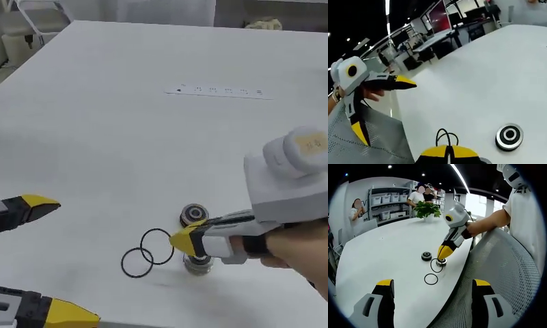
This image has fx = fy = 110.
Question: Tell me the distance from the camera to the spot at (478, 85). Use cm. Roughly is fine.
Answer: About 25 centimeters

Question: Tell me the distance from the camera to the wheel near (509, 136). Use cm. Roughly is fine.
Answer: About 11 centimeters

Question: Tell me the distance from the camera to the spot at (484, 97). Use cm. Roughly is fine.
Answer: About 21 centimeters

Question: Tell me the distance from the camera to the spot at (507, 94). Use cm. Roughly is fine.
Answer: About 19 centimeters

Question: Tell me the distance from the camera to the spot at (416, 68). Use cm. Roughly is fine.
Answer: About 311 centimeters

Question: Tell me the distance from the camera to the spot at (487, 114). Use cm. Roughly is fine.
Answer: About 18 centimeters

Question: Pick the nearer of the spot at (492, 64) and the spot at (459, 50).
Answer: The spot at (492, 64)

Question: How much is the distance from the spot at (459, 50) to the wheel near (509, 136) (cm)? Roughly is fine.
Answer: About 53 centimeters

